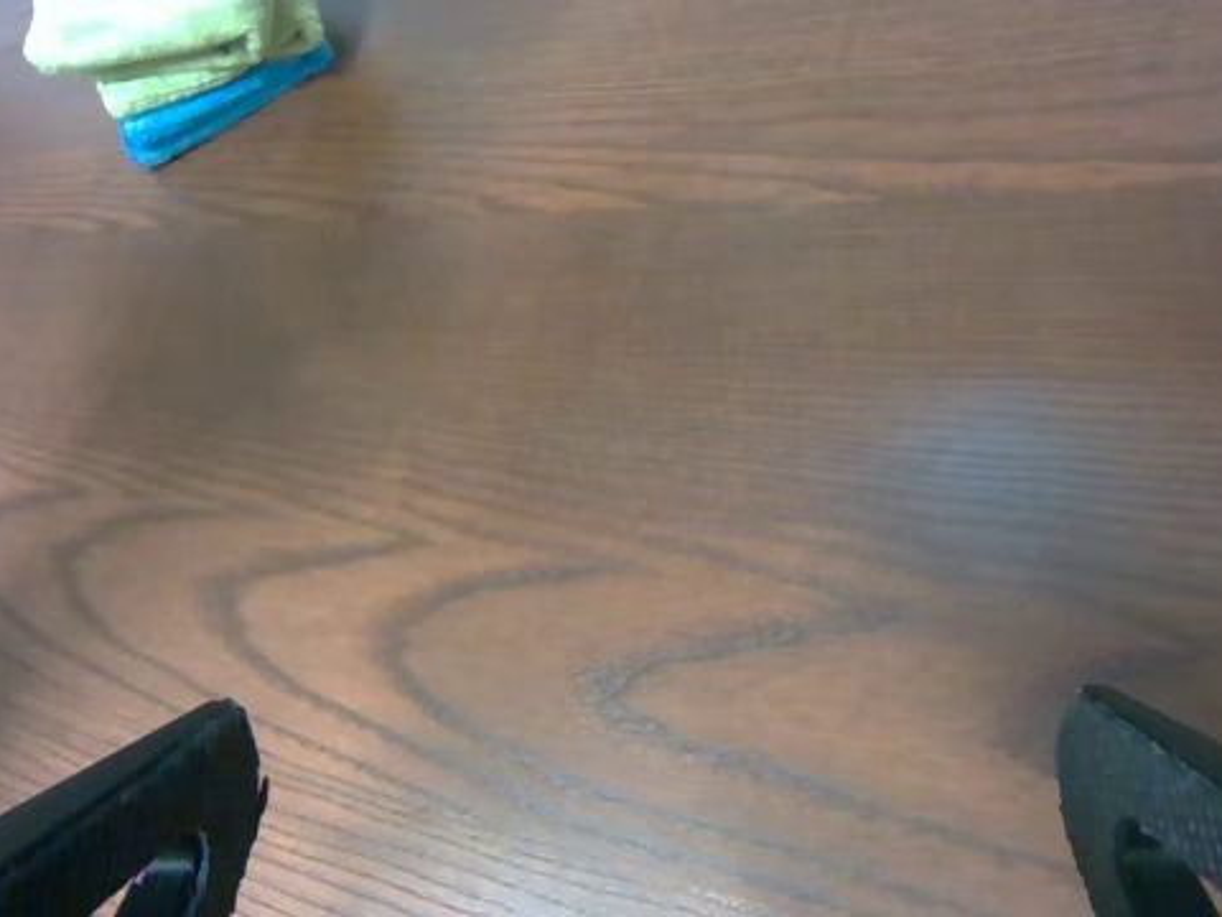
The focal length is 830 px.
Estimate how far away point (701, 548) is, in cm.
30.6
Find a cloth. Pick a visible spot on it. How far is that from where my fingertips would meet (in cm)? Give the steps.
Where the fingertips would meet: at (637, 758), depth ≈ 9.5 cm
Cloth: at (164, 131), depth ≈ 53.6 cm
Forward = object depth - fingertip depth = 53.6 - 9.5 = 44.1 cm
Right of the fingertips ≈ -31.1 cm
Down from the fingertips ≈ -24.7 cm
Straight-line distance = √(forward² + right² + down²) = √(44.1² + (-31.1)² + (-24.7)²) = 59.3 cm
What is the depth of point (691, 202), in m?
0.389
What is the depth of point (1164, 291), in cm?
29.5
